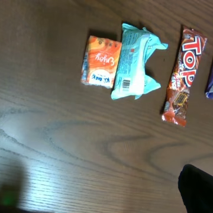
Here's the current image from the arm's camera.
- Is the orange box located at (102, 62) rightward of where the gripper currently is? Return a boolean.
- true
- Can you tell how far the orange box located at (102, 62) is from the camera? Tell me briefly.
- Approximately 297 mm.
